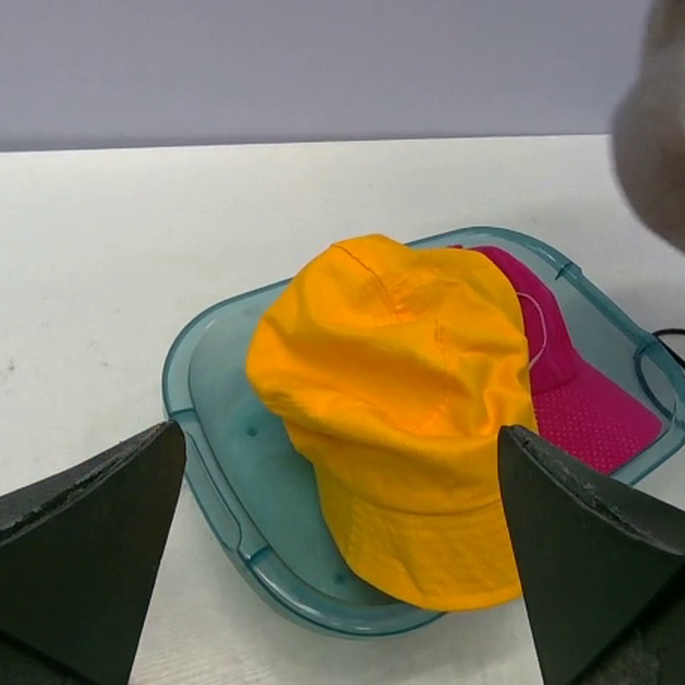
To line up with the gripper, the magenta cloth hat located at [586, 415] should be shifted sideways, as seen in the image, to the left.
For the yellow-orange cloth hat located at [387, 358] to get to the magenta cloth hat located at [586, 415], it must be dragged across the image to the right.
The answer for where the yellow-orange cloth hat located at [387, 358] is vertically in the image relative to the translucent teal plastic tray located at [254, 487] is up.
